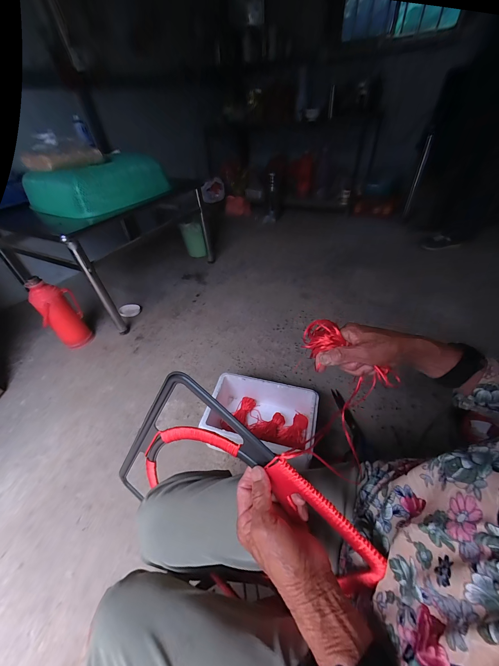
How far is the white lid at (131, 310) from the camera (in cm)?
143.0
